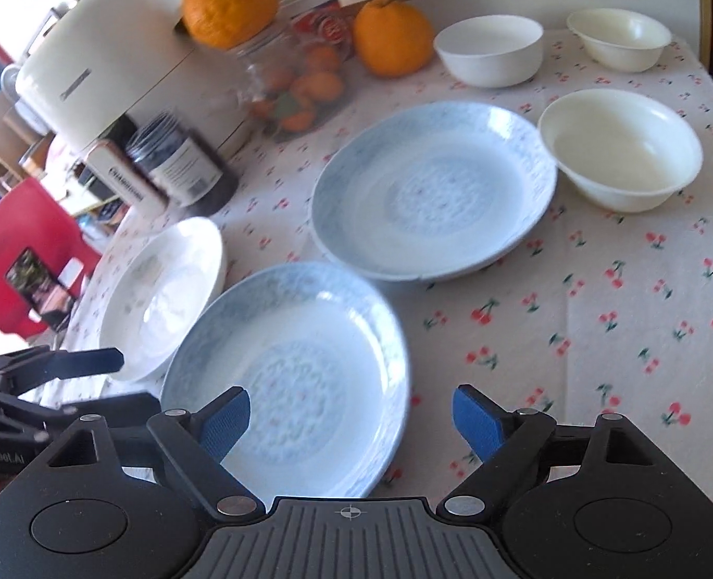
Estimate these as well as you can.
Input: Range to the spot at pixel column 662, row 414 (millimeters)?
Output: About 142 millimeters
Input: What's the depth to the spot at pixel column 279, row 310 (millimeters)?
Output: About 265 millimeters
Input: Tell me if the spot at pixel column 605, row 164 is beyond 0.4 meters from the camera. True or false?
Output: False
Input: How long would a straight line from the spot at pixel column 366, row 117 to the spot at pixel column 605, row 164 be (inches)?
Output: About 9.2 inches
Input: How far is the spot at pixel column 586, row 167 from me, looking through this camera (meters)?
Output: About 0.237 meters
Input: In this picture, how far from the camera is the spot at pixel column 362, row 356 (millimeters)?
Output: About 223 millimeters
